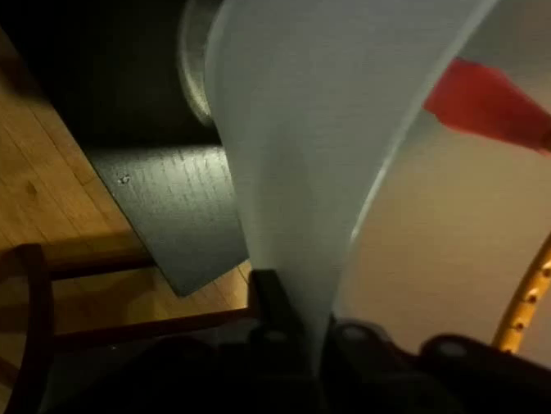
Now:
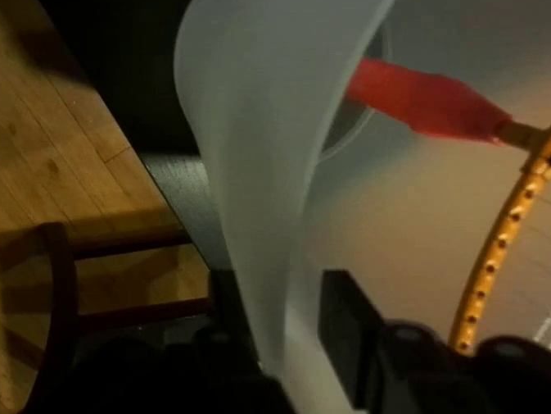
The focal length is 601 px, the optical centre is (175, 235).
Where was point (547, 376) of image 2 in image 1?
on the gripper
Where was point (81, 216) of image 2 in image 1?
[59, 236]
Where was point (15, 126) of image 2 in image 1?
out of view
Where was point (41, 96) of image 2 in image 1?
[20, 120]
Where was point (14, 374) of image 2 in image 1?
out of view
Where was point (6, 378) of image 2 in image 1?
out of view
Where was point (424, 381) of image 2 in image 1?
on the gripper
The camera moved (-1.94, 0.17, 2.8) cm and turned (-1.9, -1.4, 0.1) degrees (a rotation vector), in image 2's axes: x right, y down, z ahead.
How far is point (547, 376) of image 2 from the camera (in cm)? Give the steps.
Match in image 1: it moves with the camera, so can't triangulate
Depth by eye ≈ 11.1 cm
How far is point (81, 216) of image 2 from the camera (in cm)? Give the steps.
Match in image 1: (59, 236)
Lens distortion: small
Corrected for the turn = (59, 236) rotated by (1.9, 1.4, -0.1) degrees = (74, 216)
Parallax in x = 74 − 81 = -7 px, too small to triangulate
Depth by eye ≈ 124.1 cm
